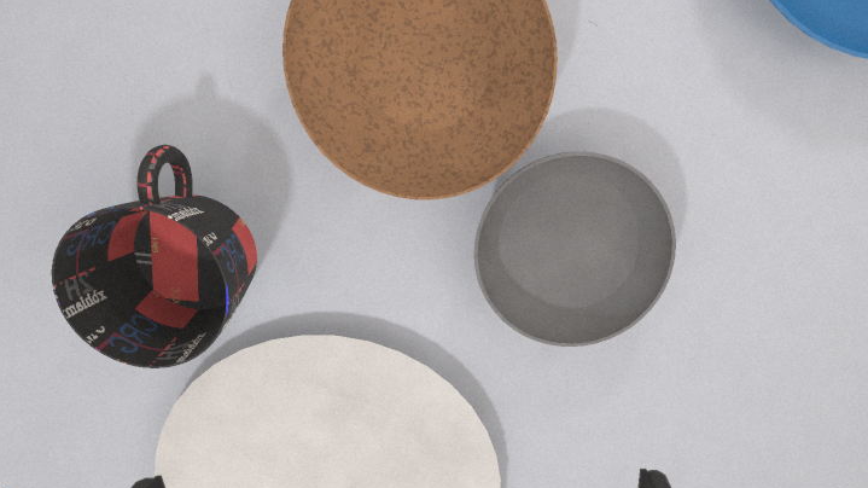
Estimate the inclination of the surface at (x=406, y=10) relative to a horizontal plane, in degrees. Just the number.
0
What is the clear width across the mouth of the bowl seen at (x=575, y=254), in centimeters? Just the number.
12.0
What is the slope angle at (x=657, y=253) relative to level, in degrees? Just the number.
58
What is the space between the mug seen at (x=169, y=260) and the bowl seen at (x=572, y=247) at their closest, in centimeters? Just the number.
13.8
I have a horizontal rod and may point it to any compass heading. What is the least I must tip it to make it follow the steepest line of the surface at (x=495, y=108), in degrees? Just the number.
41
